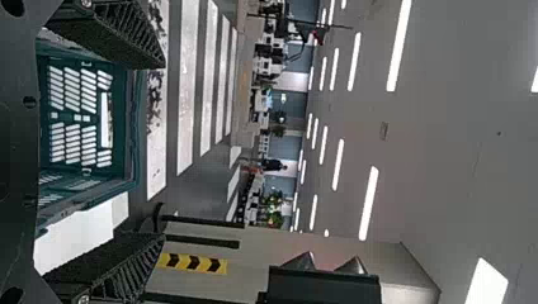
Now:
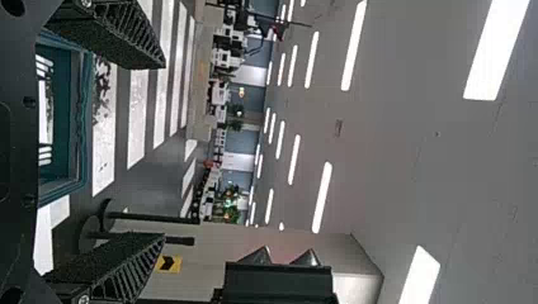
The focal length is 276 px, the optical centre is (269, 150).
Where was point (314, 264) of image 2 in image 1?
[360, 272]
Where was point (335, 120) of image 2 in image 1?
[381, 123]
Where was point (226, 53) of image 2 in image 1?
[267, 61]
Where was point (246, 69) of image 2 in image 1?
[288, 75]
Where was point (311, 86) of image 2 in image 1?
[354, 89]
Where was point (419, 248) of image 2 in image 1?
[481, 261]
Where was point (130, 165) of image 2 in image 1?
[179, 171]
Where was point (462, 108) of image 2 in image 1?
[526, 104]
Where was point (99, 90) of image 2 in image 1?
[152, 102]
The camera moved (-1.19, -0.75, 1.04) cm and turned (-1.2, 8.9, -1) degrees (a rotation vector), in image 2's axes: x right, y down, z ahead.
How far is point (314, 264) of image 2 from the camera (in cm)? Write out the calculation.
Match in image 1: (360, 272)
Lens distortion: small
Without the rotation = (360, 272) rotated by (1.2, -8.9, 1) degrees = (312, 262)
Shift in x = 312 − 314 = -2 px, too small to triangulate
Depth by eye ≈ 192.7 cm
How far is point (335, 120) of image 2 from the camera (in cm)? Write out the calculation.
Match in image 1: (381, 123)
Lens distortion: small
Without the rotation = (381, 123) rotated by (1.2, -8.9, 1) degrees = (334, 120)
Shift in x = 334 − 335 = -1 px, too small to triangulate
Depth by eye ≈ 445.1 cm
